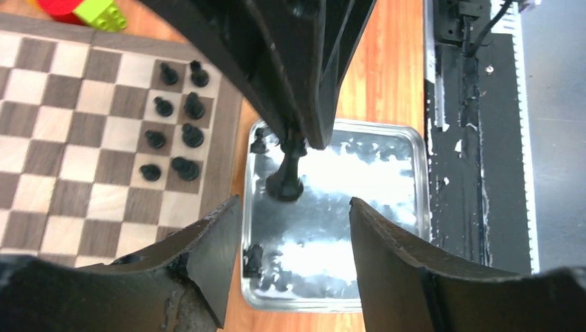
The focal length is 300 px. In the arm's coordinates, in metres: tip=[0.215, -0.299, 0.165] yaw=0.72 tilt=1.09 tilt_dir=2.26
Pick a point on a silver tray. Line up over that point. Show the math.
Silver tray: pixel (369, 167)
Going straight down, the gripper lands at: (295, 203)
Offset right in the image ≈ 0.089 m
Offset up in the image ≈ 0.052 m
Image right, in the arm's axes = (cos(yaw), sin(yaw)) = (cos(0.72), sin(0.72)) = (0.752, 0.659)
Image up, in the arm's axes = (-sin(yaw), cos(yaw)) = (-0.659, 0.752)
Move = offset right · image right + offset up · image up = 0.089 · (0.752, 0.659) + 0.052 · (-0.659, 0.752) = (0.033, 0.098) m
New position = tip + move = (0.215, -0.299) + (0.033, 0.098) = (0.248, -0.201) m
Length of the move = √(0.033² + 0.098²) = 0.103 m
Lined up already (within 0.02 m)? 0.103 ≥ 0.02, so no
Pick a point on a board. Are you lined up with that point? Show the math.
Board: pixel (84, 212)
Going straight down, the gripper lands at: (295, 203)
Offset right in the image ≈ -0.169 m
Offset up in the image ≈ -0.002 m
Image right, in the arm's axes = (cos(yaw), sin(yaw)) = (cos(0.72), sin(0.72)) = (0.752, 0.659)
Image up, in the arm's axes = (-sin(yaw), cos(yaw)) = (-0.659, 0.752)
Move = offset right · image right + offset up · image up = -0.169 · (0.752, 0.659) + (-0.002) · (-0.659, 0.752) = (-0.126, -0.113) m
New position = tip + move = (0.215, -0.299) + (-0.126, -0.113) = (0.089, -0.412) m
Length of the move = √((-0.126)² + (-0.113)²) = 0.169 m
Lined up (within 0.02 m)? 0.169 ≥ 0.02, so no
